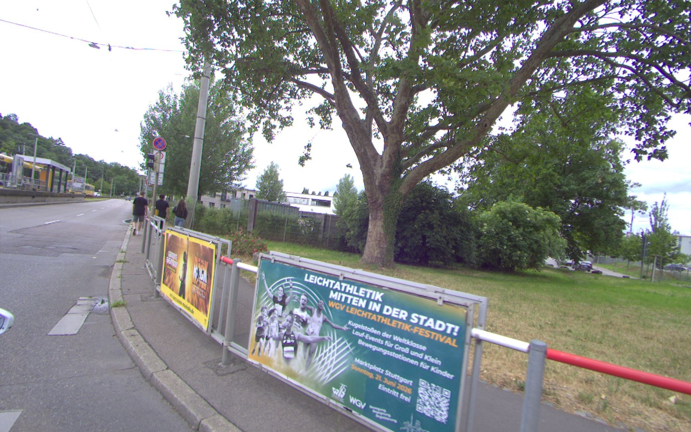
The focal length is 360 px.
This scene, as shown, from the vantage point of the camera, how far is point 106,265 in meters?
7.82

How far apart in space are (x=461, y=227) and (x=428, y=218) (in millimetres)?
1908

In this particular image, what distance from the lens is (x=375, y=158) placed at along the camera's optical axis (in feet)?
37.1

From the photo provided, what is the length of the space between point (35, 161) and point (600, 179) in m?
44.3

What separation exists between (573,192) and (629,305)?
20238 mm

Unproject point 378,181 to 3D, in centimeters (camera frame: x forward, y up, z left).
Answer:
(1112, 133, -100)

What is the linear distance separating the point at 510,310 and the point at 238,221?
579 inches

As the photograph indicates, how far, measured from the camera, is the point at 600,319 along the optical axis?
8.19 meters

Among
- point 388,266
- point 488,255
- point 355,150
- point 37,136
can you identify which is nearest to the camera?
point 355,150

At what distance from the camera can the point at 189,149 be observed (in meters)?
25.6

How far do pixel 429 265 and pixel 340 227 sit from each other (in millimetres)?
5742

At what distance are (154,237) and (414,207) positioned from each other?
40.2ft

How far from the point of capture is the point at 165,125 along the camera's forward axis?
26525 millimetres

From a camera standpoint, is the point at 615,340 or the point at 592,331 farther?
the point at 592,331

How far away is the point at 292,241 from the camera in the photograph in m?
20.0

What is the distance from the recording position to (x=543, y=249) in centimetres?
1828

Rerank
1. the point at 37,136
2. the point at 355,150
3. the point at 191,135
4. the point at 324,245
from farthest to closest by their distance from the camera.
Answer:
1. the point at 37,136
2. the point at 191,135
3. the point at 324,245
4. the point at 355,150

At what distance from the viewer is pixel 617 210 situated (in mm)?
31156

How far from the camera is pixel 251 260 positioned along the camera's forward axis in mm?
10351

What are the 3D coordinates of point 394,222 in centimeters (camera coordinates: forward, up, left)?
(1107, 10, -147)

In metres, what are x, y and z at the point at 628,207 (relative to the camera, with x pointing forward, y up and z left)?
(28.22, 1.35, -22.34)

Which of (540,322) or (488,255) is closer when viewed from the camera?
(540,322)

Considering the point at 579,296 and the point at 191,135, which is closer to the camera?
the point at 579,296
